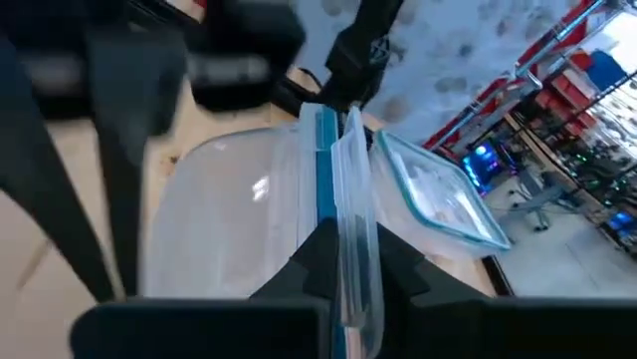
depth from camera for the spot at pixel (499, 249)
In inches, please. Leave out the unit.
19.8
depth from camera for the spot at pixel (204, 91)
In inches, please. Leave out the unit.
5.7
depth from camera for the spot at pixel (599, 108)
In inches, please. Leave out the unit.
121.9
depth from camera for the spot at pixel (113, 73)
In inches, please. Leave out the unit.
4.0
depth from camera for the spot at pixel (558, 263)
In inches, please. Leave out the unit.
137.6
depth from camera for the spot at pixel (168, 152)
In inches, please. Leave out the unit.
13.1
